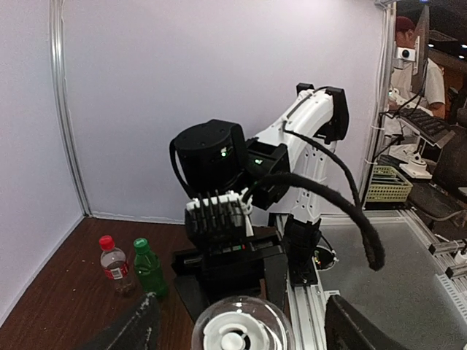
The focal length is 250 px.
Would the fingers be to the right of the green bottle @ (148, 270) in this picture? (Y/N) Y
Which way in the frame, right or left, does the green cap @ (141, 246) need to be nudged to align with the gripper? right
